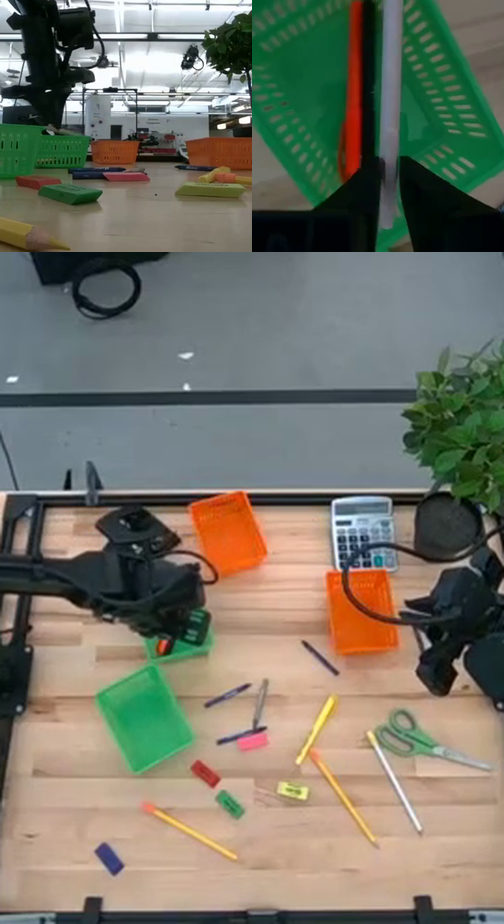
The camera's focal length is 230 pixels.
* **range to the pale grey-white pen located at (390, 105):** 96 mm
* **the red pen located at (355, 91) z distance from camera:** 160 mm
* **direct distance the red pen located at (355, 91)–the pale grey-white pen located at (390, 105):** 69 mm
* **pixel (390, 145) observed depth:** 99 mm
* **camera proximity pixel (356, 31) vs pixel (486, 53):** pixel (356, 31)
